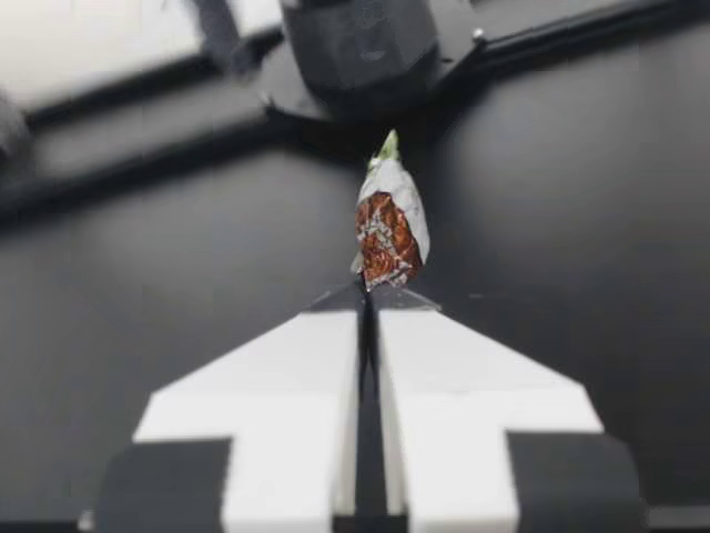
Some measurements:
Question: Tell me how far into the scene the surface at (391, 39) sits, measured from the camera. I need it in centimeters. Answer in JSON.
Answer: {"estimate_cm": 55.8}

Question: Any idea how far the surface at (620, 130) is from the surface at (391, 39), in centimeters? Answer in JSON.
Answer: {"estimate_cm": 19.2}

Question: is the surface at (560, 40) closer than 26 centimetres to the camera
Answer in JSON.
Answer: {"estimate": false}

